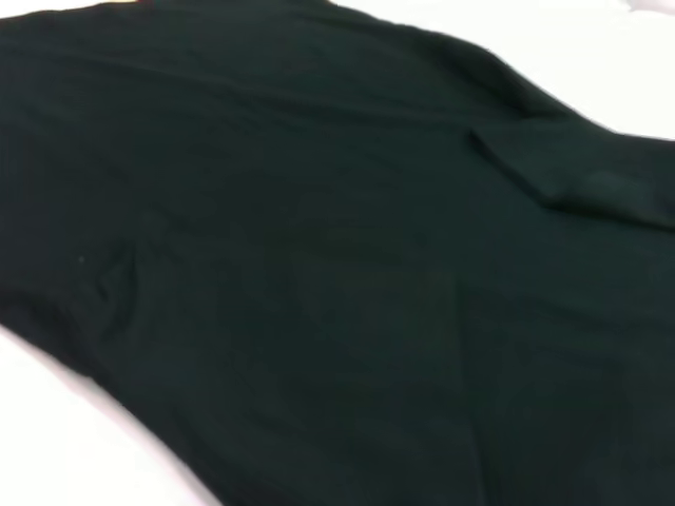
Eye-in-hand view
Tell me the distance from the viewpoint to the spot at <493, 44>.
693 millimeters
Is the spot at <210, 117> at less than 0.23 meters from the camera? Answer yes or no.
no
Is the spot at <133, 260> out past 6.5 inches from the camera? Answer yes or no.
yes
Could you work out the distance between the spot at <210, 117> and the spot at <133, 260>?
176 millimeters
